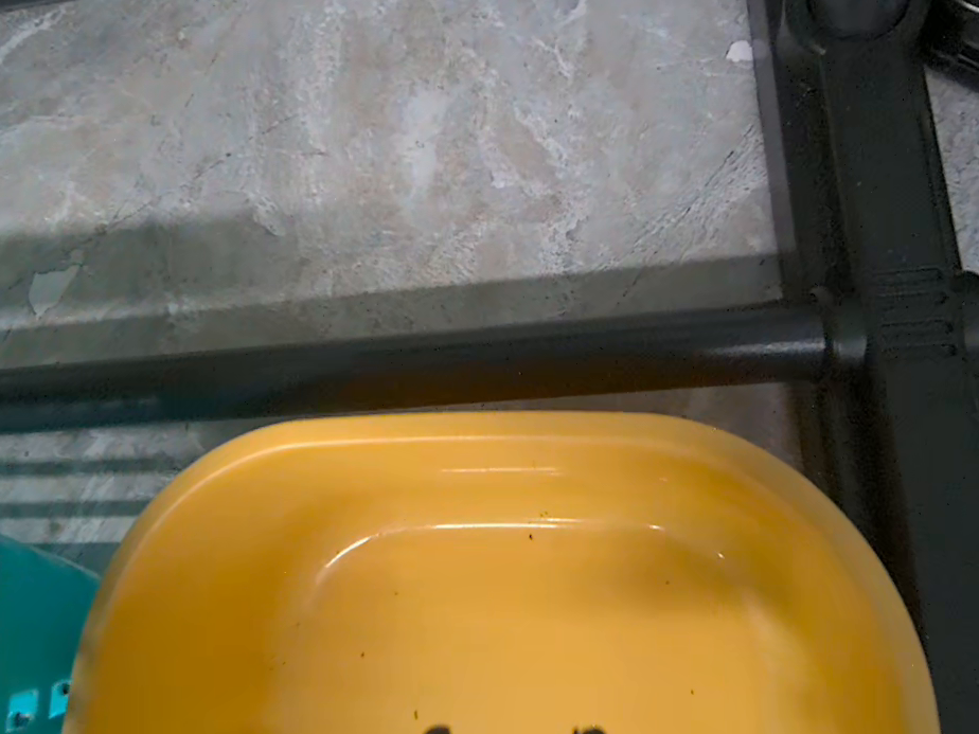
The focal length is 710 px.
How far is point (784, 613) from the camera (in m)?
0.171
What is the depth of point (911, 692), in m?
0.119
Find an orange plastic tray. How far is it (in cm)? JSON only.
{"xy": [519, 577], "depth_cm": 19.5}
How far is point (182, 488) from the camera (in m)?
0.151
